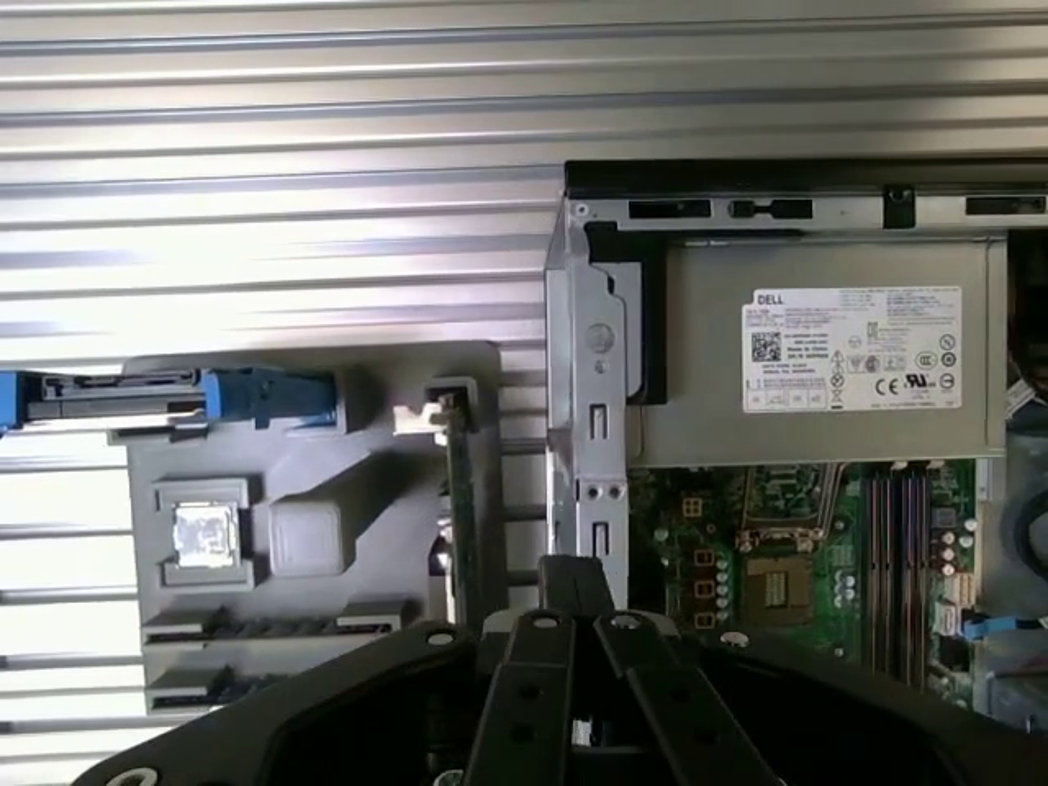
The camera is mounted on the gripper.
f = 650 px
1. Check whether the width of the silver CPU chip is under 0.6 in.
no
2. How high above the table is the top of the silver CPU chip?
0.8 in
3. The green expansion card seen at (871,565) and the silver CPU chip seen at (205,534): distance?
14.9 in
